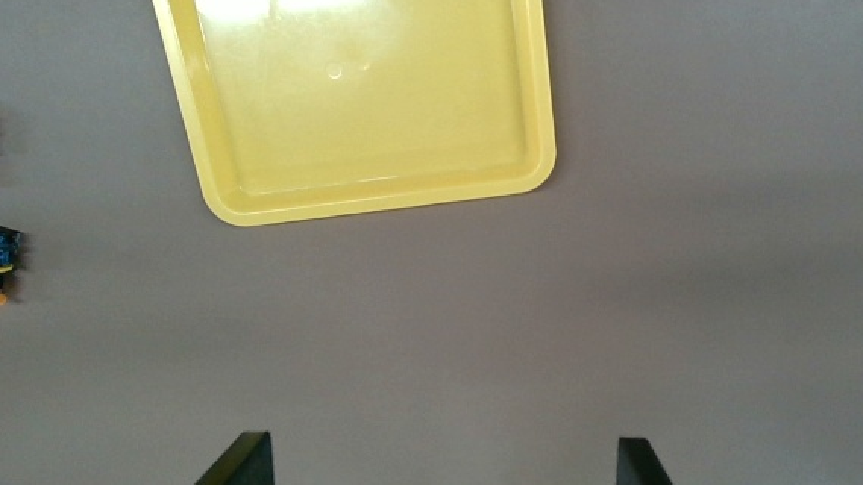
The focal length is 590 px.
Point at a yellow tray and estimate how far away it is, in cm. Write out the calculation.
Position in the image: (369, 203)
Endpoints: (173, 79), (544, 32)
Span in pixels = √((544 − 173)² + (79 − 32)²) = 374 px
Actual span ≈ 33.7 cm
Depth = focal length × actual span ÷ span in pixels = 590 × 33.7 ÷ 374 = 53.2 cm
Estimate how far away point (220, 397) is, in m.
0.640
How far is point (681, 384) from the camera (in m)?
0.637
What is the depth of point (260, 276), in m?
0.602
